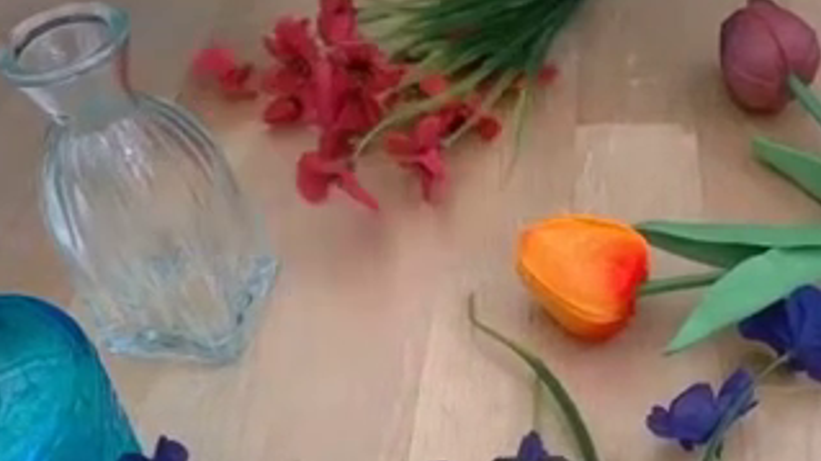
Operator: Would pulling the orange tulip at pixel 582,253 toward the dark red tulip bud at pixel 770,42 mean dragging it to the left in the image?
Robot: no
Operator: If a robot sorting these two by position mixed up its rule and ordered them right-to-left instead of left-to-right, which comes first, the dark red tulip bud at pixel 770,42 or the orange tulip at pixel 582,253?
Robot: the dark red tulip bud
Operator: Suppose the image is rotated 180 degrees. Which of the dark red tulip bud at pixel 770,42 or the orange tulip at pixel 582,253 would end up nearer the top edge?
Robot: the orange tulip
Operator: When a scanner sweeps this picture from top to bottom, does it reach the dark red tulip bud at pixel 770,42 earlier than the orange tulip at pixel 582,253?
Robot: yes
